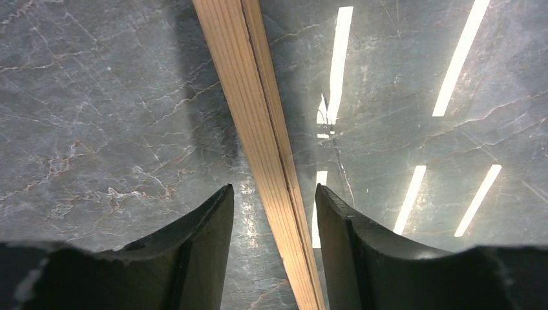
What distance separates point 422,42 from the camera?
4.73 inches

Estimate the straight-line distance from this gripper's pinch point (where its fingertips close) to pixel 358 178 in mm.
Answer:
52

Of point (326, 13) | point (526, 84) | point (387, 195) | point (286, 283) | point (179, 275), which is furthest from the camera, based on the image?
point (286, 283)

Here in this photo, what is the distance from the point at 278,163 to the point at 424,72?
0.260 ft

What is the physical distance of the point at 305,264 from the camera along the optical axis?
17.7cm

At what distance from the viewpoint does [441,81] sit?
131 millimetres

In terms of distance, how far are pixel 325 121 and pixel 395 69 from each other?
0.040 m

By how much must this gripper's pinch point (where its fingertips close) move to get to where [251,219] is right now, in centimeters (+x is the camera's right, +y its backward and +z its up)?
(-1.6, -3.4, -2.3)

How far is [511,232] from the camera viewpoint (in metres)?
0.207

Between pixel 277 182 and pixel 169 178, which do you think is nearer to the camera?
pixel 277 182

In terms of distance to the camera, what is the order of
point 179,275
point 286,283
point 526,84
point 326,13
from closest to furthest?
point 179,275
point 326,13
point 526,84
point 286,283

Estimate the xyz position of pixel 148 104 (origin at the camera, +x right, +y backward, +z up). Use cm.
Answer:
(-6.1, -13.1, 2.4)

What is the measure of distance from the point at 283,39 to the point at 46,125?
0.122 metres

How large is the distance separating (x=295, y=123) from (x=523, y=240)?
0.693ft

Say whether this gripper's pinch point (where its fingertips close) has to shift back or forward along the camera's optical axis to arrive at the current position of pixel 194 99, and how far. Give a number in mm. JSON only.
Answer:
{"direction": "back", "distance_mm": 19}

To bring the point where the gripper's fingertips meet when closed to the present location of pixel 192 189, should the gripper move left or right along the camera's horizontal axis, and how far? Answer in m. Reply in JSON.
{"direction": "left", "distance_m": 0.049}

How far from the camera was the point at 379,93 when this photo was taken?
133 millimetres

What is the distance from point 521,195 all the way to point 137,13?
24.2 cm

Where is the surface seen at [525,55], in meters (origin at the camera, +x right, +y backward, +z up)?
(0.112, -0.126, 0.046)

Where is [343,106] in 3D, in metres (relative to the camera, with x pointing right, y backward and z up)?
(0.032, -0.137, 0.024)

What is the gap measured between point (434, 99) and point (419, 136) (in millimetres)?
22

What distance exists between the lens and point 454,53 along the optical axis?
12.4cm

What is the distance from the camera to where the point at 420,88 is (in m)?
0.133

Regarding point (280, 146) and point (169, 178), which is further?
point (169, 178)

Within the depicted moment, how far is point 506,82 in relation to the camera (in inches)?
5.25

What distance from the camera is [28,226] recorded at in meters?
0.177

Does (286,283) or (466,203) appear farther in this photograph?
(286,283)
